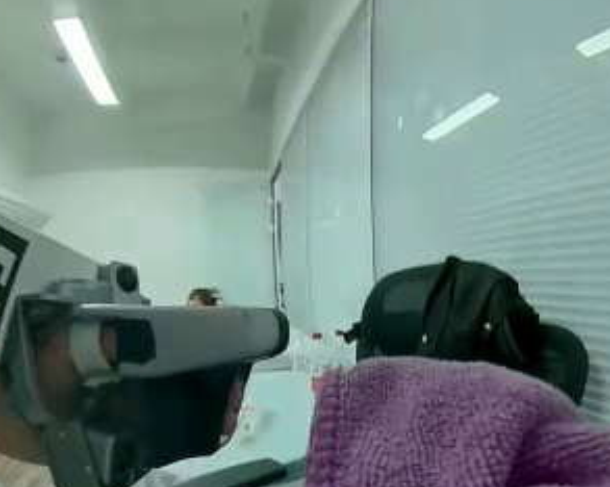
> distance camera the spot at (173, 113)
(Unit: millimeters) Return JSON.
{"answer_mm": 4235}
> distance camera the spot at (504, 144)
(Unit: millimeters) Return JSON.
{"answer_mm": 563}
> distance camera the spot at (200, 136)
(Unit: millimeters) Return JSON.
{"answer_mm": 4286}
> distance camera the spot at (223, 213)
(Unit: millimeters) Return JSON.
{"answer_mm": 4249}
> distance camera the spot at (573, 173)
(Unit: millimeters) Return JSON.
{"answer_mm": 401}
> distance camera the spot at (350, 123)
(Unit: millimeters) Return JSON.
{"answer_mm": 1455}
